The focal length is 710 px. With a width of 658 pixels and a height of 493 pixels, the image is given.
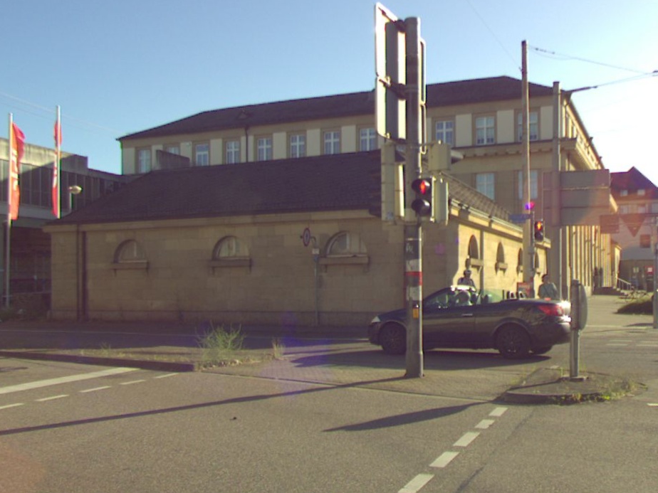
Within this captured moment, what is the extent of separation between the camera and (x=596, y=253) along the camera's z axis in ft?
210

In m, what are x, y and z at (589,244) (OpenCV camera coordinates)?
(21.84, -0.19, 58.21)

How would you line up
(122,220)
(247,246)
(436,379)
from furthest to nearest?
(247,246)
(122,220)
(436,379)

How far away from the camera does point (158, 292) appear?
25416mm

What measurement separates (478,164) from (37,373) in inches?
1538

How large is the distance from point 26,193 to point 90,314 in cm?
2396

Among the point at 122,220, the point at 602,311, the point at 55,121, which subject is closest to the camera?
the point at 602,311

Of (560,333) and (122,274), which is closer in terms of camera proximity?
(560,333)

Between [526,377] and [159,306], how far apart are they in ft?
60.0

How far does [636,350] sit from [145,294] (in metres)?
17.4

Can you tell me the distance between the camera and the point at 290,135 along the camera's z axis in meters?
54.0

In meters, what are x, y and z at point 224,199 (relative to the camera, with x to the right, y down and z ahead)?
(-3.64, -1.60, 25.27)

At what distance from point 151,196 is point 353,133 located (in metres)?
26.4

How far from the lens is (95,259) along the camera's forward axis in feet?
88.0

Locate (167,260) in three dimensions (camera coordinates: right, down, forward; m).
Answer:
(-5.61, 0.50, 25.29)

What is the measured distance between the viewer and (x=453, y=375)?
32.7 feet

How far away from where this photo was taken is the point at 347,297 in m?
22.3

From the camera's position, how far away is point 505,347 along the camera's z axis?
41.9 ft

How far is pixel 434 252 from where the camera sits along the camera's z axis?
21055 mm

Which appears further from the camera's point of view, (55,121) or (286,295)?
(55,121)

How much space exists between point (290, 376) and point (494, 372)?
3.03 meters

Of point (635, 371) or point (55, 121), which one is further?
point (55, 121)

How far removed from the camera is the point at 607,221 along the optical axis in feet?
73.0
